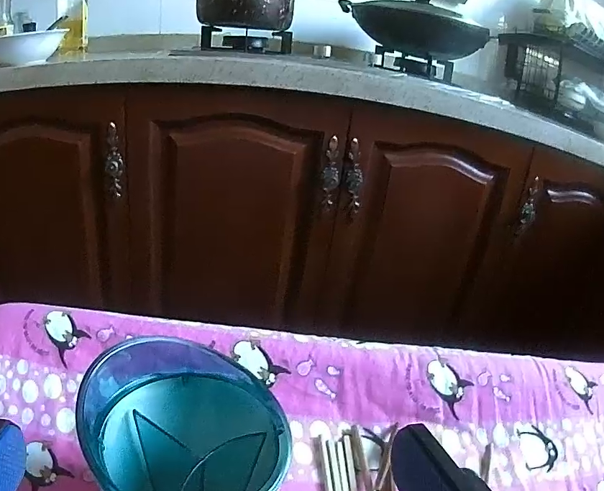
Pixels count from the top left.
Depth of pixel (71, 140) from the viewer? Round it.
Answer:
73 centimeters
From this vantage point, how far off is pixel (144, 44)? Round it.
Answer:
112 centimeters
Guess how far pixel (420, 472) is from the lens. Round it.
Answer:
9 centimeters
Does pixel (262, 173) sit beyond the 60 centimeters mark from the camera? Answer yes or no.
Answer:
yes
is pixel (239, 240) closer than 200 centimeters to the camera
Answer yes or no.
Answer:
yes
